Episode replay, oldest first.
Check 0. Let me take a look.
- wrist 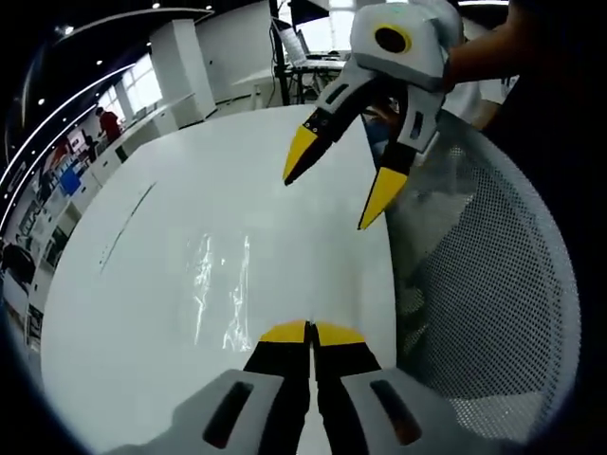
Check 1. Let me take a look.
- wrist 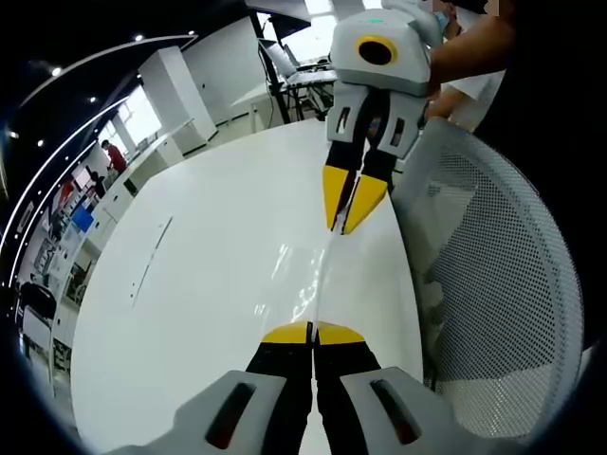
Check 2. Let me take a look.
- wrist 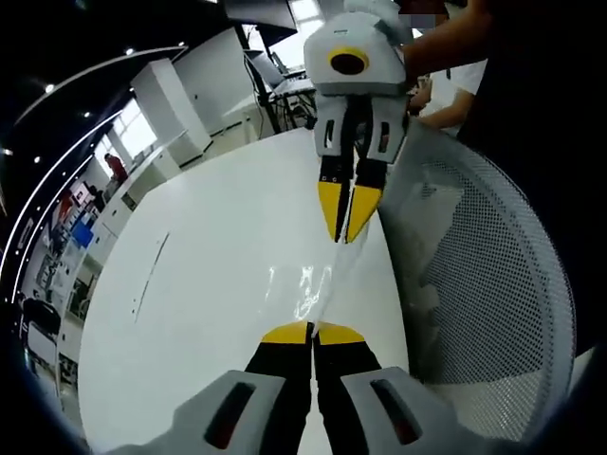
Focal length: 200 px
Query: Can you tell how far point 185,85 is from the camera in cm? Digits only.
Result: 304.5
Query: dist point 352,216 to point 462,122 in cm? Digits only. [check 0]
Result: 20.6
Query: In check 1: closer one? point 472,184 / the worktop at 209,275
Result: point 472,184
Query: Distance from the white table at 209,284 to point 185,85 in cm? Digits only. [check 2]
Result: 508.6
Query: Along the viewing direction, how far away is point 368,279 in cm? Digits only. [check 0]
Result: 22.2
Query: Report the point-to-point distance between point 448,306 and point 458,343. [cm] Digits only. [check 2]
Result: 4.9
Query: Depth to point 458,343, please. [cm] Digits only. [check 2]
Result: 14.6
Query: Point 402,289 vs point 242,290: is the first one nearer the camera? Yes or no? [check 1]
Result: yes
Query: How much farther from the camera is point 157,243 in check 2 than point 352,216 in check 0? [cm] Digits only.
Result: 21.3
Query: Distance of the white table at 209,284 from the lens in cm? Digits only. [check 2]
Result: 33.7
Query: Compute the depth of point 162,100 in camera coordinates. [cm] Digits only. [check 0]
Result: 260.9
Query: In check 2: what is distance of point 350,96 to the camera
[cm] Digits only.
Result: 14.0
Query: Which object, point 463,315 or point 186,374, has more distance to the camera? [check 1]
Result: point 186,374
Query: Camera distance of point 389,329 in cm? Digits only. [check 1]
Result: 20.5
